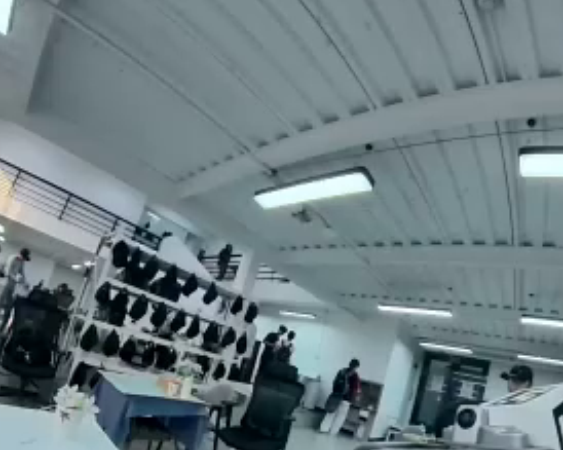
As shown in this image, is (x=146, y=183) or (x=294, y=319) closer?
(x=146, y=183)

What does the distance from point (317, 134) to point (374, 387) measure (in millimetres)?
3939

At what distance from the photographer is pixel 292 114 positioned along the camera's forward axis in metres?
2.491

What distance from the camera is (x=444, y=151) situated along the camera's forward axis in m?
2.249

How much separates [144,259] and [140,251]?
0.100 m

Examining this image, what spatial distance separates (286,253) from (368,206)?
6.206 ft

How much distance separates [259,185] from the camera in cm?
352.7

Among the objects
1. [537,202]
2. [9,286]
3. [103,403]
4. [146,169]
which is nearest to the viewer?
[103,403]

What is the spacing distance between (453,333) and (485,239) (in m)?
2.603

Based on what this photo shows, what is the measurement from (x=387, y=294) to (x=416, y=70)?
393.0 cm

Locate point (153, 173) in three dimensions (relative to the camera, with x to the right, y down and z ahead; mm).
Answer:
(-1596, -696, 3898)

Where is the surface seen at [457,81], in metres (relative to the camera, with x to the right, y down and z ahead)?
(1.017, -0.918, 1.746)

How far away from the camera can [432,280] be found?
13.852 ft

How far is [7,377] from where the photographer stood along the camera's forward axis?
2311 millimetres

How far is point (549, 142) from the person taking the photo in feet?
5.694

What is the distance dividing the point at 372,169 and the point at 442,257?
1491 millimetres

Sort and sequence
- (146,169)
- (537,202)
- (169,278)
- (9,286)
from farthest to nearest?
1. (9,286)
2. (146,169)
3. (169,278)
4. (537,202)

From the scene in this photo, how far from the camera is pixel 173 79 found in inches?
96.46

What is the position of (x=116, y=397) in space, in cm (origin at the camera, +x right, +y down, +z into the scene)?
(-118.9, 113.0, 178.1)

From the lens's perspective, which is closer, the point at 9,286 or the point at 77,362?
the point at 77,362

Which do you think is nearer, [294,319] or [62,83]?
[62,83]

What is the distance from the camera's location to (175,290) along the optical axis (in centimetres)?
332.1

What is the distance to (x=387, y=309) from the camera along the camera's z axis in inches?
179.69
